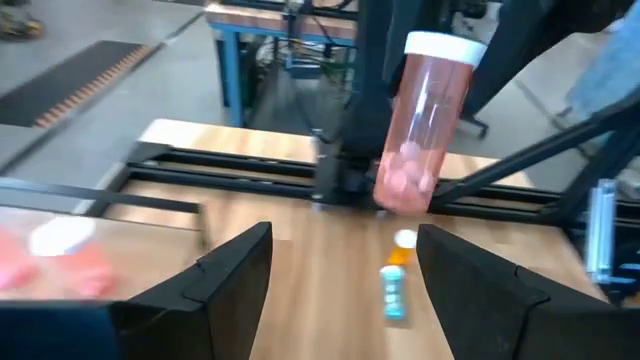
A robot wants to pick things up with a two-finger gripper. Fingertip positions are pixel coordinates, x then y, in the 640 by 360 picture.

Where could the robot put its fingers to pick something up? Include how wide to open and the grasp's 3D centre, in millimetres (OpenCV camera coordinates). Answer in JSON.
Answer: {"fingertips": [[386, 256], [413, 263]], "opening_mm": 36, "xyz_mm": [104, 103, 430]}

